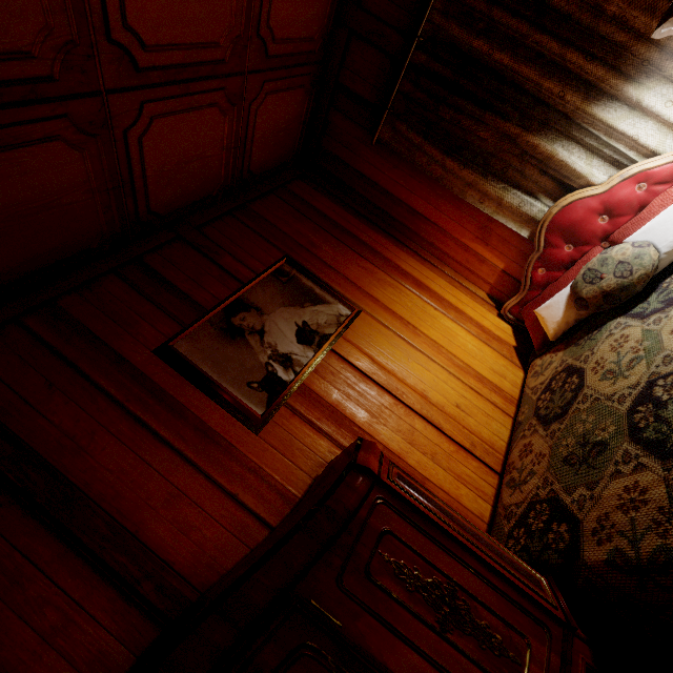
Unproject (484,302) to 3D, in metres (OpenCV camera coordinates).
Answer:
(1.20, -0.28, 2.73)

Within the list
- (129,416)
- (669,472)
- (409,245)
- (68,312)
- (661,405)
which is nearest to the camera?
(669,472)

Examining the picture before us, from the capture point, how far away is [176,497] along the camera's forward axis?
1.32 meters

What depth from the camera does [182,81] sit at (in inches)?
62.3

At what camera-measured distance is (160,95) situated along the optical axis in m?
1.53

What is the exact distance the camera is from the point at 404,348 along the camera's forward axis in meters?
2.16

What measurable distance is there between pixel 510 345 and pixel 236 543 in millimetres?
2224

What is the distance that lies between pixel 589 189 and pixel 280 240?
6.21 feet

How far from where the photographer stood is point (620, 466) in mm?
1181

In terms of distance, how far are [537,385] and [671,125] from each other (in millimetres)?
1480

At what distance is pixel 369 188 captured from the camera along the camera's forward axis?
9.18ft

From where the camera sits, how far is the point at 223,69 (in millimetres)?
1730

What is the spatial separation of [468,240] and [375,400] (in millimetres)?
1570

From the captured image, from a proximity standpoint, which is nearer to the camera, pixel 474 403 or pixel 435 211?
pixel 474 403

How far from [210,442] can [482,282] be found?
7.77ft

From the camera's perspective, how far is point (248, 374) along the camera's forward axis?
169cm

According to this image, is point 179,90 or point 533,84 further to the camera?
point 533,84

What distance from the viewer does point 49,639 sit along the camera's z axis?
3.33 ft

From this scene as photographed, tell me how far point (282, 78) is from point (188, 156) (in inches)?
32.5

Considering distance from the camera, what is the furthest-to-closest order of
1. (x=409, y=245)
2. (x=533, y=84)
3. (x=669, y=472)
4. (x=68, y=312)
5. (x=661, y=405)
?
(x=409, y=245), (x=533, y=84), (x=68, y=312), (x=661, y=405), (x=669, y=472)

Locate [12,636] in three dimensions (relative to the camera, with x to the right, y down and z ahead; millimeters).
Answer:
(-960, 888, 996)

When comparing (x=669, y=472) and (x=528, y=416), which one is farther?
(x=528, y=416)

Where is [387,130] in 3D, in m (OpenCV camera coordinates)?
(0.36, -1.44, 2.36)
